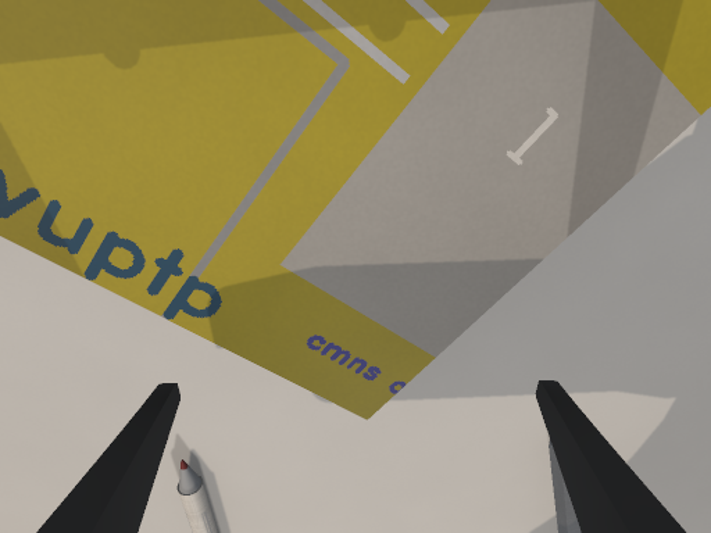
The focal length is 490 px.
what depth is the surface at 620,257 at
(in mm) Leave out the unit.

121

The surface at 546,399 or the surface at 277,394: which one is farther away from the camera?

surface at 277,394

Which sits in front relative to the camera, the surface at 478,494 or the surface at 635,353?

surface at 635,353

